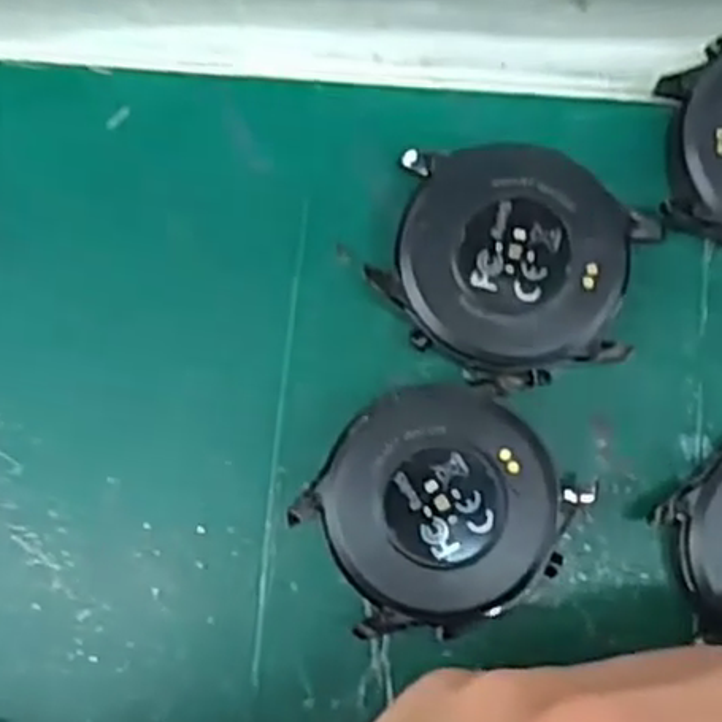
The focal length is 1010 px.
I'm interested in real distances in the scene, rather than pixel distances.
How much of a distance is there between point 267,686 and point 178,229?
0.095 meters

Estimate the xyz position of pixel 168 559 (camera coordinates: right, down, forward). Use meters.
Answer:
(-0.039, 0.040, 0.201)

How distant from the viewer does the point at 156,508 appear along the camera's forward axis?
20.2cm

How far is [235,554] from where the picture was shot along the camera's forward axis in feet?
0.661

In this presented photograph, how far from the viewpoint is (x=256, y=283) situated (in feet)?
0.691

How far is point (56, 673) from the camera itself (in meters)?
0.198

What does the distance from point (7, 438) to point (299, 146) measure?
8.6 cm

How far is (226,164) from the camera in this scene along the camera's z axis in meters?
0.214

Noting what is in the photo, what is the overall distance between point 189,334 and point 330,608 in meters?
0.063

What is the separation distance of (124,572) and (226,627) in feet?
0.076

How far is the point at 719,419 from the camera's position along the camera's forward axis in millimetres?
210

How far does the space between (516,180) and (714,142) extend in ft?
0.129

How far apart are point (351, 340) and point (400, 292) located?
15 mm

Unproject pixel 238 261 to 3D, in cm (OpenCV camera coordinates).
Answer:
(-2.6, -2.1, 21.1)

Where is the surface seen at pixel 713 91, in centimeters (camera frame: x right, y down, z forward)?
(6.9, -5.3, 20.8)

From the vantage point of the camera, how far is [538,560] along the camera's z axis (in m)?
0.196

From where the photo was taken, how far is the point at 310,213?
0.213 m

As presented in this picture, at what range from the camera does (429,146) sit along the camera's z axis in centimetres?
21.3
